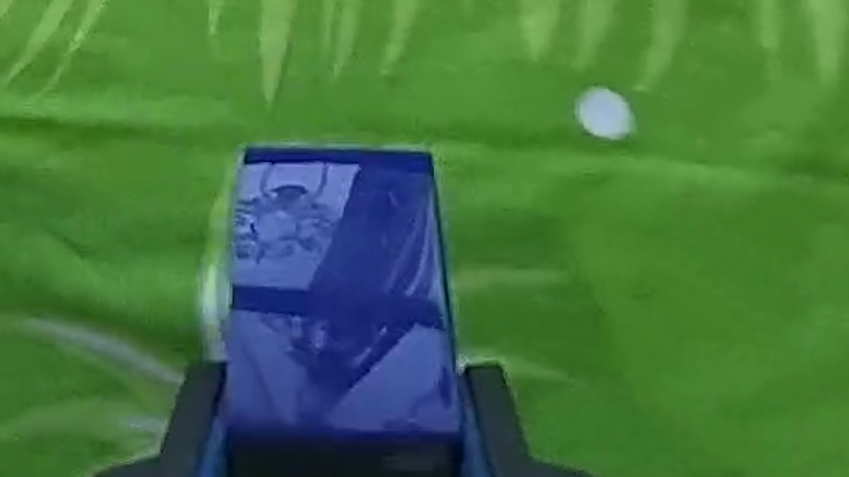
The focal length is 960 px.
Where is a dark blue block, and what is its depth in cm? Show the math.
Location: (337, 404)
Edge pixels: (225, 328), (451, 328)
Apparent size = 451 - 225 = 226 px
Physical size ≈ 2.7 cm
Depth = focal length * physical size / apparent size = 960 * 2.7 / 226 = 11.5 cm
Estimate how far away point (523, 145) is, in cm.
17.2
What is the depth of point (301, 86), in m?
0.180
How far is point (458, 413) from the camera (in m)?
0.107
